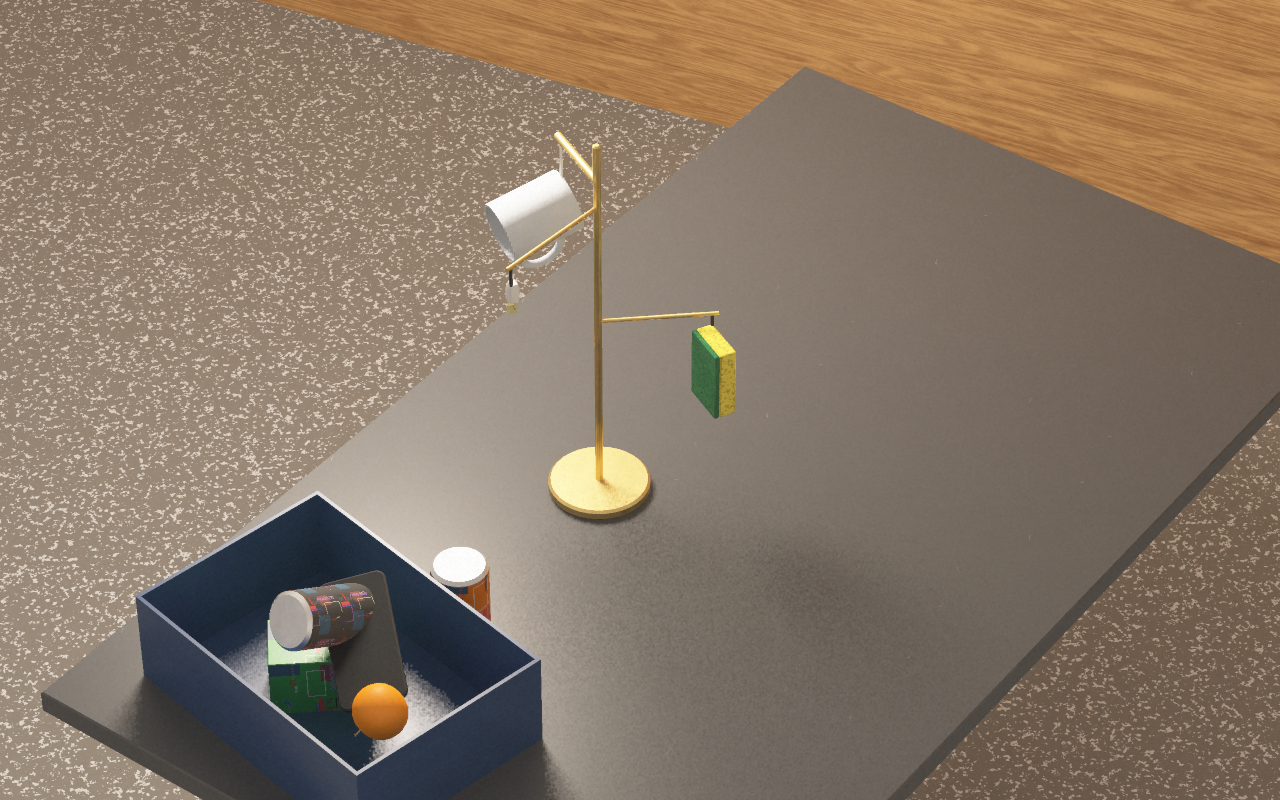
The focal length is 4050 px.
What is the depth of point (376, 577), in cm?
445.1
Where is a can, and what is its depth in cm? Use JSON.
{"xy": [320, 615], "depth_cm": 437.1}
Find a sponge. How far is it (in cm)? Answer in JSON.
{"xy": [713, 371], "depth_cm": 460.0}
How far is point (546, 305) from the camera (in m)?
5.058
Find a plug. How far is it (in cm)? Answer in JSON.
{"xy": [512, 297], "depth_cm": 441.8}
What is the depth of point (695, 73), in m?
6.762
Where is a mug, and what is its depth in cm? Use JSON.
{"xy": [534, 218], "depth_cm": 457.6}
